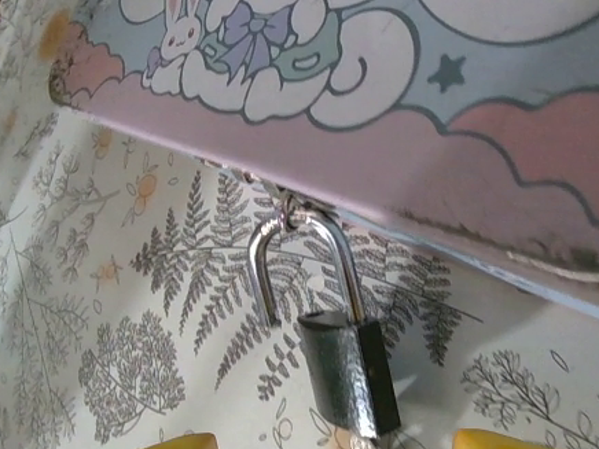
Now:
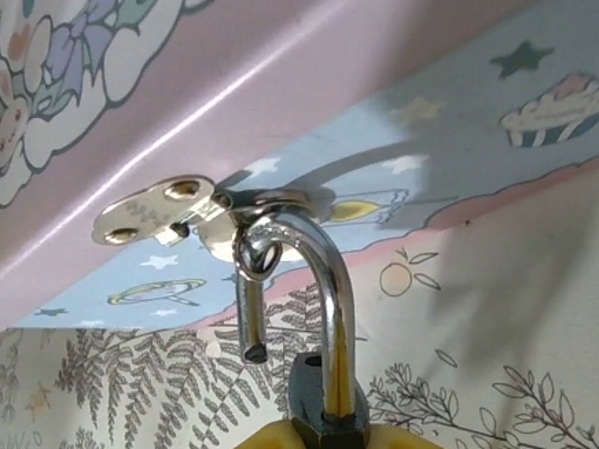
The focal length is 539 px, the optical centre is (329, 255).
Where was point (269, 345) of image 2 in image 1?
[378, 297]
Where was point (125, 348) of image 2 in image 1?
[218, 253]
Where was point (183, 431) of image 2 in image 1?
[262, 346]
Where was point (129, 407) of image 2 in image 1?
[209, 307]
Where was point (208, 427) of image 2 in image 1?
[290, 350]
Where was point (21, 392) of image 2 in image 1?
[89, 259]
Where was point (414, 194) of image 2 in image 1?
moved
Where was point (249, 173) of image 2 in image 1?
moved
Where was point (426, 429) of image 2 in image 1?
[520, 414]
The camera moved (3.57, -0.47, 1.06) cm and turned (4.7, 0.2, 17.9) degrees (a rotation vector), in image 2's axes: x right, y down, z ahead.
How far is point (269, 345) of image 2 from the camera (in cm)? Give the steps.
Same point in image 1: (378, 297)
Lens distortion: small
Corrected for the turn = (378, 297) rotated by (-4.7, -0.2, -17.9) degrees = (394, 324)
Parallax in x = 394 - 269 = 125 px
Pixels from centre = 394 - 329 = 65 px
Depth = (focal length * move right - pixels from centre * move ahead) / parallax = (539 * 3.57 - 65 * 1.06) / 125 = (1924.23 - 68.9) / 125 = 1855.33 / 125 = 14.8 cm
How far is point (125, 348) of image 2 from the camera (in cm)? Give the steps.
Same point in image 1: (218, 253)
Lens distortion: small
Corrected for the turn = (218, 253) rotated by (-4.7, -0.2, -17.9) degrees = (227, 331)
Parallax in x = 227 - 125 = 102 px
Pixels from centre = 227 - 329 = -102 px
Depth = (focal length * move right - pixels from centre * move ahead) / parallax = (539 * 3.57 - (-102) * 1.06) / 102 = (1924.23 - (-108.12)) / 102 = 2032.35 / 102 = 19.9 cm
